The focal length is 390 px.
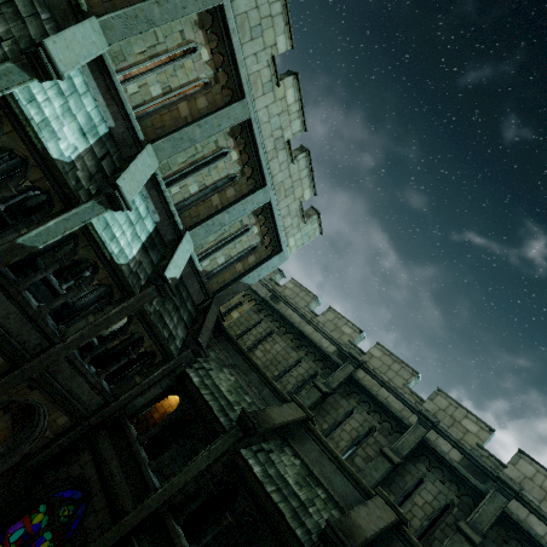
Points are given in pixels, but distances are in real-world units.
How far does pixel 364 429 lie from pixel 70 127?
14.4 m

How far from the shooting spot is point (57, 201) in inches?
345

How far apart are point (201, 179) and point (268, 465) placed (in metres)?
8.73

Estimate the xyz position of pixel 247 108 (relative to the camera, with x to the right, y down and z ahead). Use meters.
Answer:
(-0.84, -5.21, 11.75)

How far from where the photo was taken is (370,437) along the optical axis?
50.8ft

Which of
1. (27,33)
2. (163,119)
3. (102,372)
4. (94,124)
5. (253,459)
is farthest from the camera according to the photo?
(102,372)

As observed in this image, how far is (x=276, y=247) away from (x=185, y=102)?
696 cm

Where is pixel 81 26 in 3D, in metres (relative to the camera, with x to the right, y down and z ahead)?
(-4.20, -5.42, 7.80)

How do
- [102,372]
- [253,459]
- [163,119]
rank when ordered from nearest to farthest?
[163,119]
[253,459]
[102,372]

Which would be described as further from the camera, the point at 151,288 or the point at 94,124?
the point at 151,288

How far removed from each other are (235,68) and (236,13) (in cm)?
138

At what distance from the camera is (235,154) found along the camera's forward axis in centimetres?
1258

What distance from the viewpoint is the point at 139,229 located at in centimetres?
1102

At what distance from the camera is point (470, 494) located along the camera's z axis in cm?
1369

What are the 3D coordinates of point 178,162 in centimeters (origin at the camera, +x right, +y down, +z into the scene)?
(-294, -342, 1148)

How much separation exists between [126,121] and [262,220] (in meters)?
6.35

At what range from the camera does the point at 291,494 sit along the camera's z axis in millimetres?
10768

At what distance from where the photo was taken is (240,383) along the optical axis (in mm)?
14000

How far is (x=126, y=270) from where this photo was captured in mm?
10552

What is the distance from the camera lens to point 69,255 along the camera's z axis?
380 inches

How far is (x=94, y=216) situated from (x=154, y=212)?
2.72 metres

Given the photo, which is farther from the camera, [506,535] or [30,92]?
[506,535]

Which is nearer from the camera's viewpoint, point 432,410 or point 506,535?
point 506,535
